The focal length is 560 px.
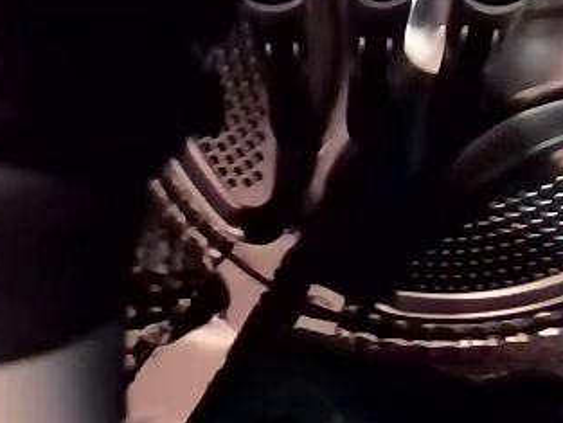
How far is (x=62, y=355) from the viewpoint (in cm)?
9.1

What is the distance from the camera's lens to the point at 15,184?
0.071 m

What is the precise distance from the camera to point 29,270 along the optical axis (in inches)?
3.16

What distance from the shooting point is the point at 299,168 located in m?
0.258

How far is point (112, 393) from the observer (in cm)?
10.1
